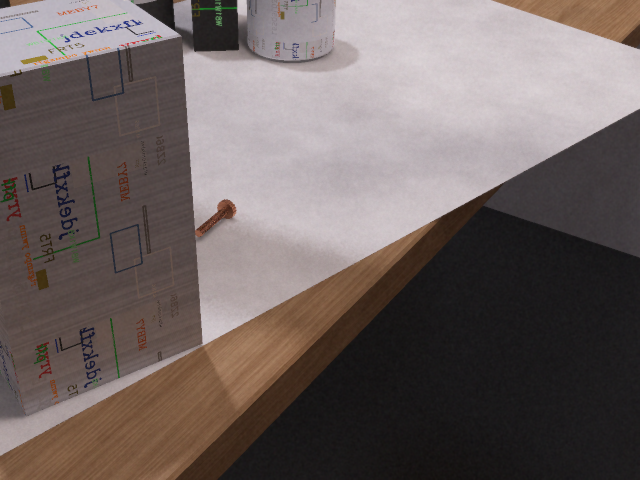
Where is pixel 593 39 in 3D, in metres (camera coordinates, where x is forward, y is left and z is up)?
(0.808, -0.243, 0.178)

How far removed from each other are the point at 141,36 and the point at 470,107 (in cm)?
37.6

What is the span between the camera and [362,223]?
0.552 m

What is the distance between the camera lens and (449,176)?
601 millimetres

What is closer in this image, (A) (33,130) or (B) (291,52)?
(A) (33,130)

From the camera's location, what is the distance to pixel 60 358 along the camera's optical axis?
40.7cm

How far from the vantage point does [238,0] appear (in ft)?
2.866

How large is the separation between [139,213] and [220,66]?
0.372 meters

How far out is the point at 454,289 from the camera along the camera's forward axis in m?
1.949

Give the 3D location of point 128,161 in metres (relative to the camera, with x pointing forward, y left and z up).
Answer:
(0.379, 0.080, 0.033)

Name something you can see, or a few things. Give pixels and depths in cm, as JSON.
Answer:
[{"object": "bolt", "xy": [223, 212], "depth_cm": 54.5}]

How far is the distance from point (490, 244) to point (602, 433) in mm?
599

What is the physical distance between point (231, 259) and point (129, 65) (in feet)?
0.593

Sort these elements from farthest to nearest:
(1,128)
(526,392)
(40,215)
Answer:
(526,392) → (40,215) → (1,128)

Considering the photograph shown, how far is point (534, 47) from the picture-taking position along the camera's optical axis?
790mm

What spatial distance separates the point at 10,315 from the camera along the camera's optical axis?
381 mm

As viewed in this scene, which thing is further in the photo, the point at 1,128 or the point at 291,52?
the point at 291,52

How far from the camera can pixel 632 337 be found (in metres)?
1.829
